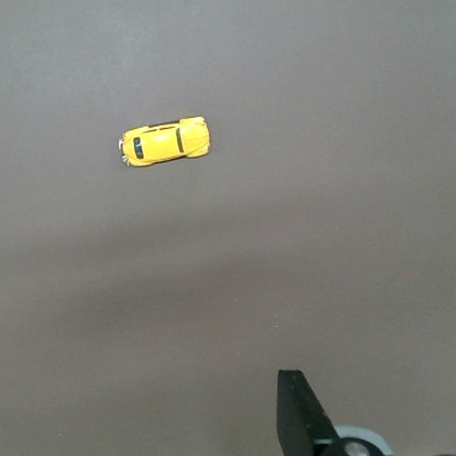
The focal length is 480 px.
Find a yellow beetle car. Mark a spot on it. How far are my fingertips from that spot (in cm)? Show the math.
Where the fingertips would meet: at (138, 378), depth ≈ 16.4 cm
Yellow beetle car: at (160, 143), depth ≈ 56.4 cm
Forward = object depth − fingertip depth = 56.4 − 16.4 = 40.0 cm
Right of the fingertips ≈ 0.1 cm
Down from the fingertips ≈ -12.7 cm
Distance = √(forward² + right² + down²) = √(40.0² + 0.1² + (-12.7)²) = 42.0 cm
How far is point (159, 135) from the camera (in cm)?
56.4
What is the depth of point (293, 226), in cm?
61.9
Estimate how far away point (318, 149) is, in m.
0.60
